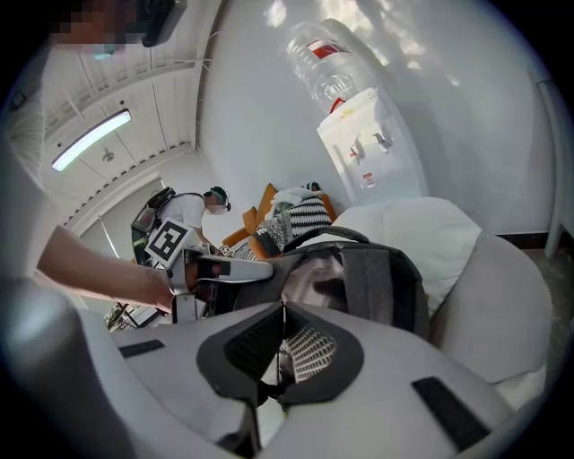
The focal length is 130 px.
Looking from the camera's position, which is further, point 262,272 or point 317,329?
point 262,272

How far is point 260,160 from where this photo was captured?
4.273ft

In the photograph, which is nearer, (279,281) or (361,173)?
(279,281)

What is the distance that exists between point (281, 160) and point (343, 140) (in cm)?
79.2

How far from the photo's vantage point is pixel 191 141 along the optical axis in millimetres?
2113

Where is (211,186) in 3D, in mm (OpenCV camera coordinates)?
(-1588, -975, 2518)

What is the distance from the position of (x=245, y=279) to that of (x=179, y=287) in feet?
0.282

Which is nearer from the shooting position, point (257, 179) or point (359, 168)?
point (359, 168)

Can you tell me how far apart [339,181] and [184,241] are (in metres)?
0.918

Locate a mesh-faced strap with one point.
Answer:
(366, 285)

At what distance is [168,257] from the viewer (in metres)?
0.141

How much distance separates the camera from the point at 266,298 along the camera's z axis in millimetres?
173

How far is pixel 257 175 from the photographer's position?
146.7 centimetres

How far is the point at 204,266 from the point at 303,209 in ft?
2.304

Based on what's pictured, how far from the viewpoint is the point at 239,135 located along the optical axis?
130.6 centimetres

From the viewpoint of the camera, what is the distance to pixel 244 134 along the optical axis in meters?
1.228

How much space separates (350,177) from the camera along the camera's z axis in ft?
1.609

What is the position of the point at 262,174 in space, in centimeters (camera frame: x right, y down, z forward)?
(-27.8, -65.1, 140.0)
